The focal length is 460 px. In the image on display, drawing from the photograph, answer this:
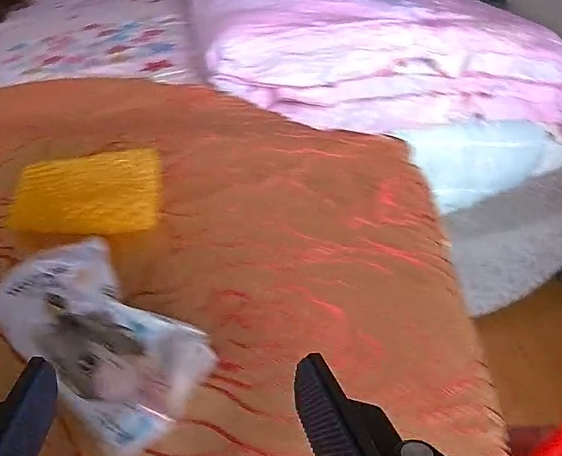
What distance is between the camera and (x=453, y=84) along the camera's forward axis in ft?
2.33

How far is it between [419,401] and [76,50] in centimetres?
95.9

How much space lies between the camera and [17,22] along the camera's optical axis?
1154 mm

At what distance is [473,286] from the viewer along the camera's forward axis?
2.796 feet

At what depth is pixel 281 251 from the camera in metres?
0.22

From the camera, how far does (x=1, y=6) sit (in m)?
1.29

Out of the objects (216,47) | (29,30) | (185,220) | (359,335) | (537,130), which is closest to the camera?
(359,335)

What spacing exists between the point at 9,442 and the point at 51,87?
414mm

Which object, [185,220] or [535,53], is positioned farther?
[535,53]

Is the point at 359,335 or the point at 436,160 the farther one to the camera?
the point at 436,160

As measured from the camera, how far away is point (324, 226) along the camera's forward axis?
240mm

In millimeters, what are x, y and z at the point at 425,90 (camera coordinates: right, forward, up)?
(247, 704, 224)

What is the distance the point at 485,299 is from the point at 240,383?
2.849 feet

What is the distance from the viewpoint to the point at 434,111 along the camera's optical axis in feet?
2.36

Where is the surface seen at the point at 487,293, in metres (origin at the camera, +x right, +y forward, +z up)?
(0.441, 0.883, -0.127)

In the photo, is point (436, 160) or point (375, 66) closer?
point (375, 66)

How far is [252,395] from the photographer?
0.533ft

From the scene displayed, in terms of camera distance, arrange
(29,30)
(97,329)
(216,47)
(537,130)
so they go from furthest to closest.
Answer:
(29,30), (537,130), (216,47), (97,329)

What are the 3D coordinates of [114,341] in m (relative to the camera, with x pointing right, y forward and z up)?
(-0.051, 0.131, -0.035)

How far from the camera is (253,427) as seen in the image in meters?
0.15

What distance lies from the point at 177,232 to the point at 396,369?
0.410 feet

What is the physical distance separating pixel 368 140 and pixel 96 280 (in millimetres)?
226

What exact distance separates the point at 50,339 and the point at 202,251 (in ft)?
0.33
